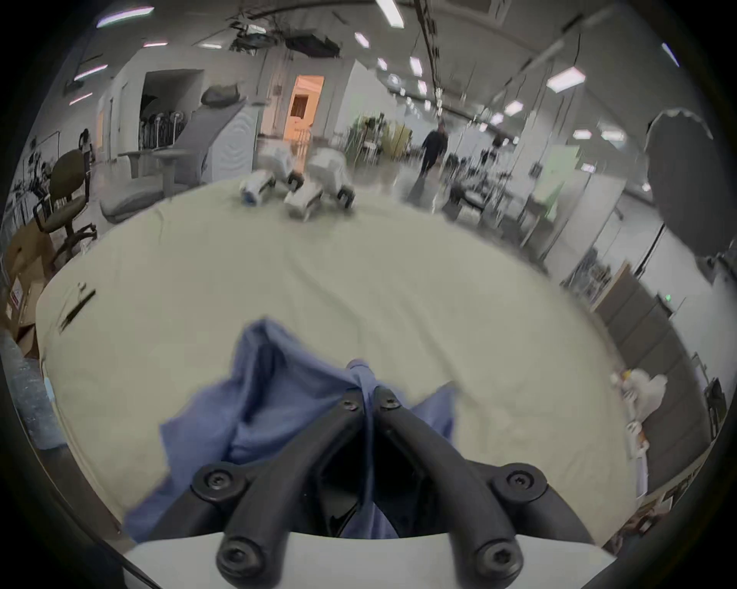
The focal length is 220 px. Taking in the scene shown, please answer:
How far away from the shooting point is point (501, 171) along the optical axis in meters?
2.954

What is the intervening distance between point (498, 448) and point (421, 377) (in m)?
0.169

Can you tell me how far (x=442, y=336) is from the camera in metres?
0.355

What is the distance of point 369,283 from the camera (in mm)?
389

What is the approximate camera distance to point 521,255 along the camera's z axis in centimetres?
300.9

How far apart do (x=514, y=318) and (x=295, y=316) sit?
1.734 ft

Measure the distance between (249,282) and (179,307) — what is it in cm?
11.6

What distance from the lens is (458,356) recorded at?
335 mm

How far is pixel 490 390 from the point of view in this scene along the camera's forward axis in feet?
0.994

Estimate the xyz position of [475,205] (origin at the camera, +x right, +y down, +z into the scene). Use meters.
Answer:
(1.864, -1.563, 3.311)

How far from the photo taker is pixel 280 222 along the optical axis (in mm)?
442

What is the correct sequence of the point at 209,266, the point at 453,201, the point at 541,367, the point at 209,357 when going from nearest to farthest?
1. the point at 209,357
2. the point at 209,266
3. the point at 541,367
4. the point at 453,201

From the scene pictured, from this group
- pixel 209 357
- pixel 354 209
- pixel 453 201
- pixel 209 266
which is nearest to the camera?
pixel 209 357

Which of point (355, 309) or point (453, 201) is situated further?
point (453, 201)

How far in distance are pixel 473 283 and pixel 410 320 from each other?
0.287m

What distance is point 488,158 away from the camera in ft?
9.566

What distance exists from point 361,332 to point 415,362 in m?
0.090

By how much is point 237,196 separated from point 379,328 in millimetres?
512

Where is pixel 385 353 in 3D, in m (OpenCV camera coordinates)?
(0.023, 0.082, 0.296)

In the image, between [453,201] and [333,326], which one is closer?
[333,326]

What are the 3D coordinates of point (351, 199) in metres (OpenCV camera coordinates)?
(-0.052, -0.287, 0.616)

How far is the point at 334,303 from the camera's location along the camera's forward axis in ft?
1.080

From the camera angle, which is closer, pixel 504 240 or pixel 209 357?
pixel 209 357
